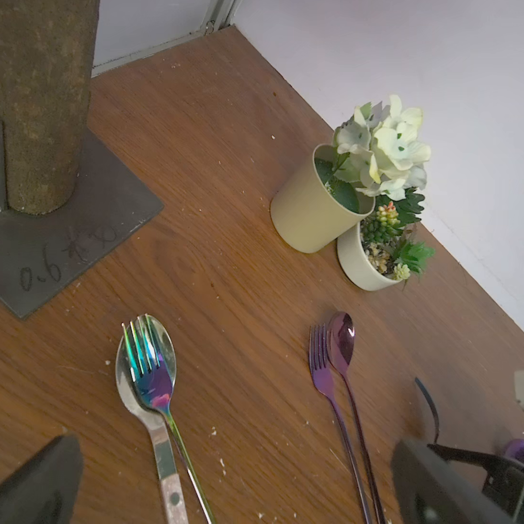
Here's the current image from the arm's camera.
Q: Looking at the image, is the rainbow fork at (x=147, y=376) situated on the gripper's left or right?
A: left
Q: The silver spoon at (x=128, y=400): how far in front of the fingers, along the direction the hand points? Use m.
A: 0.092 meters
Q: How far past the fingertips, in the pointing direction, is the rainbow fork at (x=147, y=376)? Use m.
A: 0.103 meters
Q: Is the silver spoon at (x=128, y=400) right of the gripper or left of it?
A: left
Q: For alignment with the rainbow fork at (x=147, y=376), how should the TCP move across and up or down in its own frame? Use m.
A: left: 0.059 meters; down: 0.080 meters
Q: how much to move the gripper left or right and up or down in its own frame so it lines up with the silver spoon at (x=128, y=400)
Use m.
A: left: 0.071 meters; down: 0.090 meters
